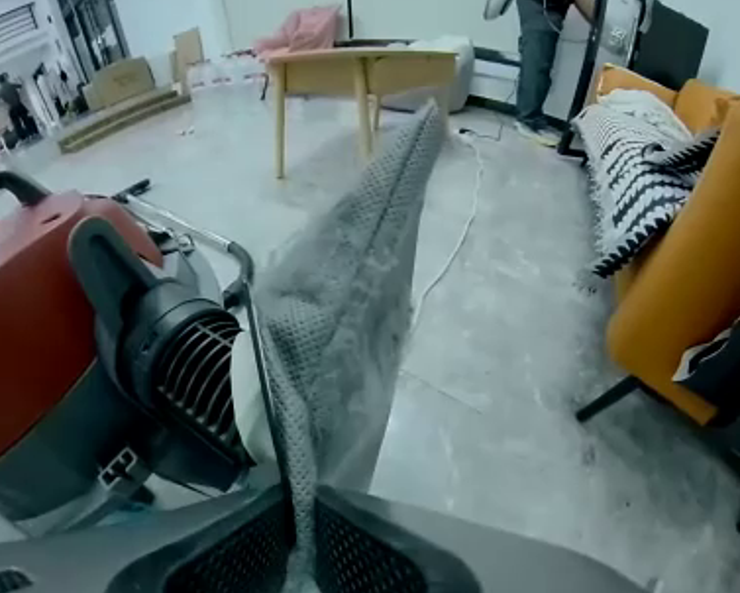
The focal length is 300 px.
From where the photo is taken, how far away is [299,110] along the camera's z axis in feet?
7.05

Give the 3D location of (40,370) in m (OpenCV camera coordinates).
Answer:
(-0.139, 0.026, 0.075)

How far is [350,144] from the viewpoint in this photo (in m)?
1.49

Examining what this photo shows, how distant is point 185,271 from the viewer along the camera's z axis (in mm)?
195

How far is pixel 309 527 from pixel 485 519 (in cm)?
43.5

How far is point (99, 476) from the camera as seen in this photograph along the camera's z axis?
3.90 inches

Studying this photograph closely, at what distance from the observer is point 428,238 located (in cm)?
87.1

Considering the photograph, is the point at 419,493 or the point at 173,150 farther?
the point at 173,150

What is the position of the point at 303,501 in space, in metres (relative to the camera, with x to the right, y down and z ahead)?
(-0.020, 0.070, 0.085)

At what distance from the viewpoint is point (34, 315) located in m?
0.07

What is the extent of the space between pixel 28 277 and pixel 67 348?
3.6 centimetres

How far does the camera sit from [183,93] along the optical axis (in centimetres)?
338.6

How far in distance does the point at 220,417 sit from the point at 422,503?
41.6 cm

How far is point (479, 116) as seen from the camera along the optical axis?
2.13m

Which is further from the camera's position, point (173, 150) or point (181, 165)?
point (173, 150)

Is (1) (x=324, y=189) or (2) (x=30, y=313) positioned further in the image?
(1) (x=324, y=189)

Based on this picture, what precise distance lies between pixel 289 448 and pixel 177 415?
4.9cm
